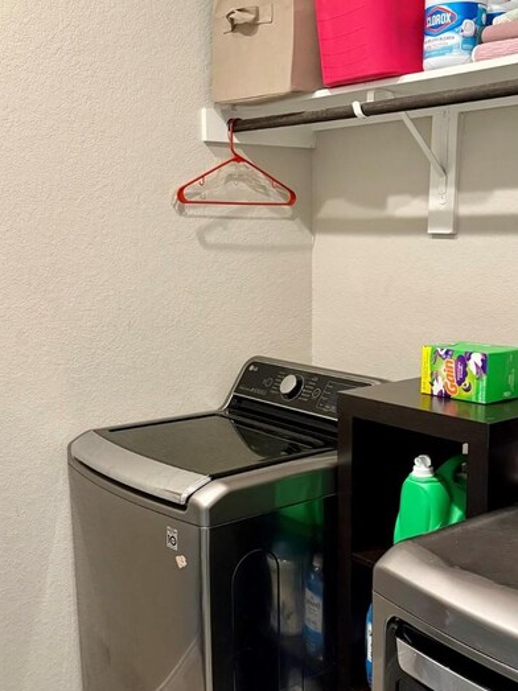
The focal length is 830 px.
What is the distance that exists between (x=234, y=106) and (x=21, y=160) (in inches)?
23.7

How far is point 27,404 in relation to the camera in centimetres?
198

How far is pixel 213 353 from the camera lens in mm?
2295

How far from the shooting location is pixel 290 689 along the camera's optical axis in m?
1.75

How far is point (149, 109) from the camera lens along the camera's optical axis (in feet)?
6.99

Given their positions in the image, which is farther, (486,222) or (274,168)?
(274,168)

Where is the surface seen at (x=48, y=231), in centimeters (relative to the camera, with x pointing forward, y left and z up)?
(198, 49, 26)

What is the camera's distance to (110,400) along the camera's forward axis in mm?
2117

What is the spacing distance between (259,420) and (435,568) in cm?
106

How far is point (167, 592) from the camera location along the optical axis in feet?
5.45

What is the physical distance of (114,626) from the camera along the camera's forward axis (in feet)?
6.10

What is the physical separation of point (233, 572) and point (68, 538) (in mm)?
618

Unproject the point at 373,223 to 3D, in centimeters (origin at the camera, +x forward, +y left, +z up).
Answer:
(229, -31, 33)

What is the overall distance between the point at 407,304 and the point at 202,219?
1.93ft

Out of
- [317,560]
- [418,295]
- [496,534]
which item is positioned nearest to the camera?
[496,534]

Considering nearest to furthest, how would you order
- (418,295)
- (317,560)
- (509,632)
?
(509,632) → (317,560) → (418,295)

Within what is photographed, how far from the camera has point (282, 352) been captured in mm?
2447

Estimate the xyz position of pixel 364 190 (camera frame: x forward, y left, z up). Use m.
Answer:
(2.31, -0.29, 0.42)

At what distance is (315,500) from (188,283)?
29.4 inches

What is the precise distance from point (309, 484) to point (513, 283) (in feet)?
2.22

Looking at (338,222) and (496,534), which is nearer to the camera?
(496,534)

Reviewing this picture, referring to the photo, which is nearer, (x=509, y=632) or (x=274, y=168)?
(x=509, y=632)

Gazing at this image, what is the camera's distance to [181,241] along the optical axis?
7.25 feet
